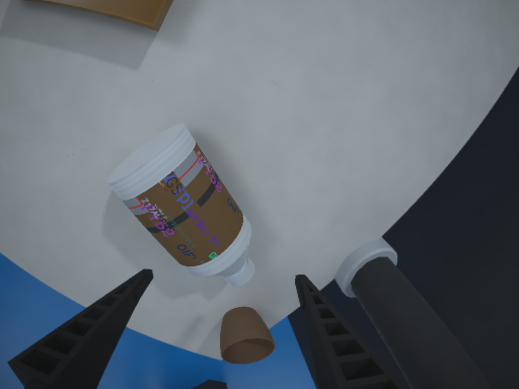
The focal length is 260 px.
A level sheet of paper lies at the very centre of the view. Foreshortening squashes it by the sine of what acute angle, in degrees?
59 deg
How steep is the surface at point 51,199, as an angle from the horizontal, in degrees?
0 deg
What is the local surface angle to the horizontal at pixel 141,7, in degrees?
0 deg
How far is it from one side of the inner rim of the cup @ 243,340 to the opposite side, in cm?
6.4 centimetres
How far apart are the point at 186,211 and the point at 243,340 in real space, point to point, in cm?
24.7 centimetres
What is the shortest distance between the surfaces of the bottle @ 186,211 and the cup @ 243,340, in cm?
8.0 centimetres
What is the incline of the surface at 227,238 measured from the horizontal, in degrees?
34 deg
